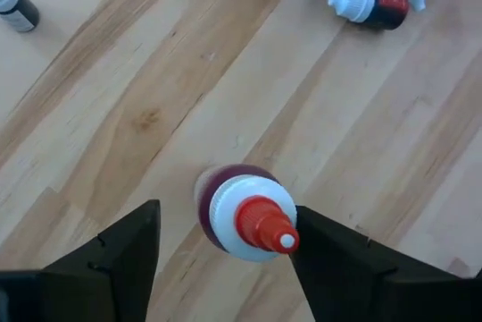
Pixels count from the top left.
The end effector points straight at the red-tipped food coloring bottle @ 244,215 after shifting 0.1 in right and 0.4 in up.
